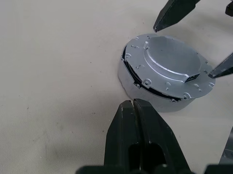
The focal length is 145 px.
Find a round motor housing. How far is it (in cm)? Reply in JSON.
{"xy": [145, 92], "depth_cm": 12.7}
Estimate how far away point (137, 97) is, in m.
0.135
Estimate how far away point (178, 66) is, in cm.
13.1
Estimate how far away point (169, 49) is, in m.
0.143
